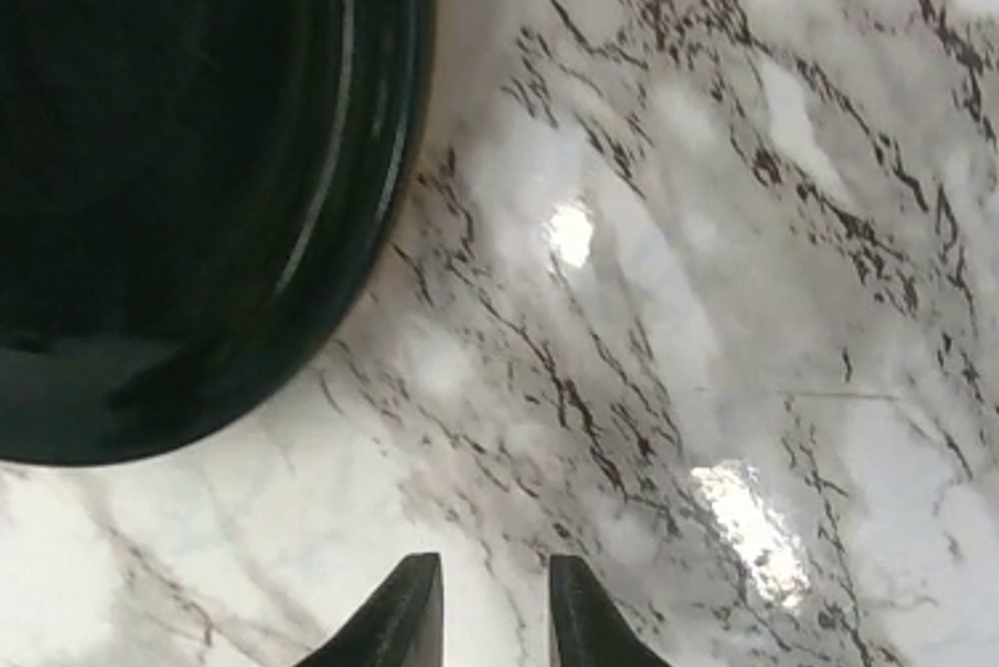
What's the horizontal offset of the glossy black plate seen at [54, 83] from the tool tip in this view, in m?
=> 0.061 m to the left
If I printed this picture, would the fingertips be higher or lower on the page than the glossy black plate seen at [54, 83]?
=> lower
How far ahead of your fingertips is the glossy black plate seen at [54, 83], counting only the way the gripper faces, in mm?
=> 51 mm
